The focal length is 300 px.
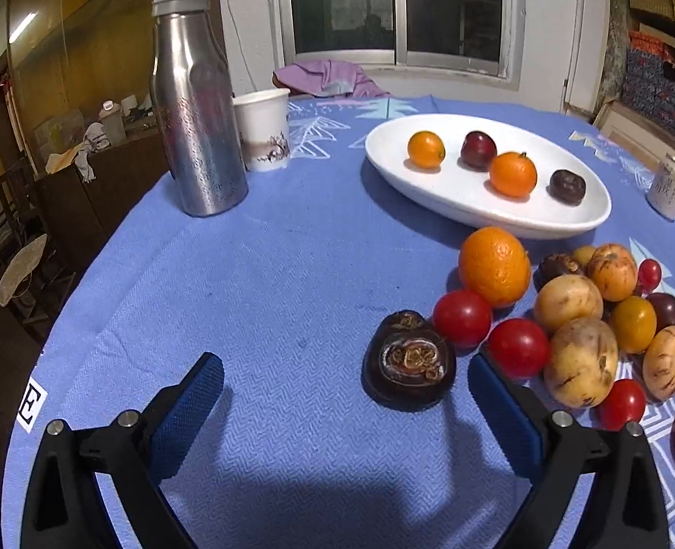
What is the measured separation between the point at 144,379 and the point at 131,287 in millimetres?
83

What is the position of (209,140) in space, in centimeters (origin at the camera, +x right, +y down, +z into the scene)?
(-10.6, -11.0, 21.4)

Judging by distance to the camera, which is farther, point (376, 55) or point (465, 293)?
point (376, 55)

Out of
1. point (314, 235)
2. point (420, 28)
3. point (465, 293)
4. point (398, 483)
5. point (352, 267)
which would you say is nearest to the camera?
point (398, 483)

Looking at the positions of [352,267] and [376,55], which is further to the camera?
[376,55]

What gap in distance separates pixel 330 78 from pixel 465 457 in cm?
114.5

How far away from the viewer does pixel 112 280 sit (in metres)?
0.191

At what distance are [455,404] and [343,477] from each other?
62 mm

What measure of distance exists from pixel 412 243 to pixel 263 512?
0.189 meters

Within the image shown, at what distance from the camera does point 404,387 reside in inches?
4.69

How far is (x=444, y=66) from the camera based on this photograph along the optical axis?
3.748 feet

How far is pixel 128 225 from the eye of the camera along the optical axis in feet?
0.796

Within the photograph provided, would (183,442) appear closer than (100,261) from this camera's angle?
Yes

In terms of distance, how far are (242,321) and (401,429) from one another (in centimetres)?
10.5

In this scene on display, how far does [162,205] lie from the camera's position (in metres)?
0.268

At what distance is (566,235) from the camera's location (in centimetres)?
16.8

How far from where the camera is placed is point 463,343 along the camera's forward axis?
136 millimetres

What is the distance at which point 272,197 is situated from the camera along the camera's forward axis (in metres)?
0.270

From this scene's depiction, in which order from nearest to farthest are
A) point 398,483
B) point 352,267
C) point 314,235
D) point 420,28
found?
point 398,483 → point 352,267 → point 314,235 → point 420,28

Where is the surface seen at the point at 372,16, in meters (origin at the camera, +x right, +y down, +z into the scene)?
(0.158, -1.226, 1.026)

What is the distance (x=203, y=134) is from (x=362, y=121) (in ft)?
0.900

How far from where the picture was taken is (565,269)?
0.504ft

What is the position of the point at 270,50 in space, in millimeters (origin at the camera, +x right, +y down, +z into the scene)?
(-314, -1018, 1061)
